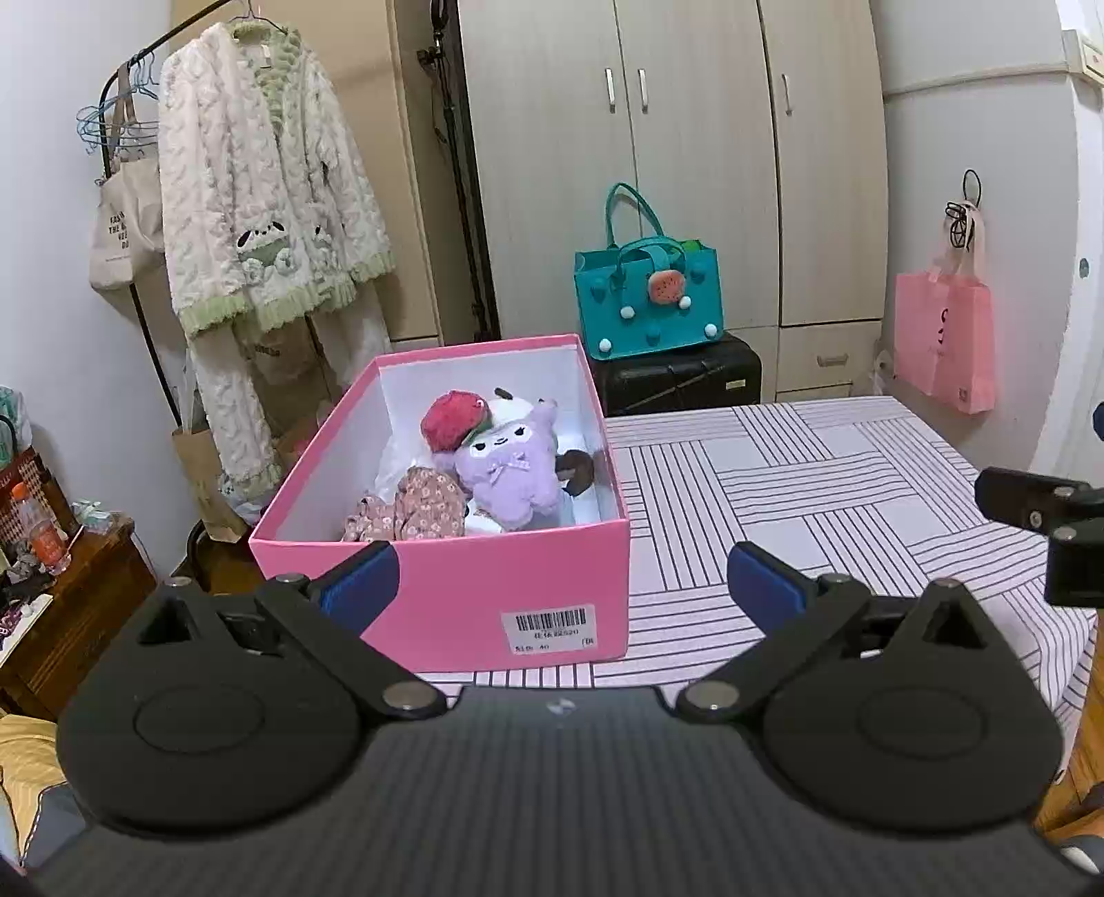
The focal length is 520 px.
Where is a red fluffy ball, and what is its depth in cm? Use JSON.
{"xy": [456, 421], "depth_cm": 37.8}
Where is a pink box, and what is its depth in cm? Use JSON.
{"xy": [477, 587], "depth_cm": 24.3}
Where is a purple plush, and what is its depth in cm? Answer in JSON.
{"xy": [508, 466], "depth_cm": 35.1}
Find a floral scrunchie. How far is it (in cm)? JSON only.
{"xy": [421, 508], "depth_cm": 33.5}
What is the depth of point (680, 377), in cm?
100.2
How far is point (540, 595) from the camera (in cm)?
24.7
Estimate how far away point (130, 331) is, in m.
1.00
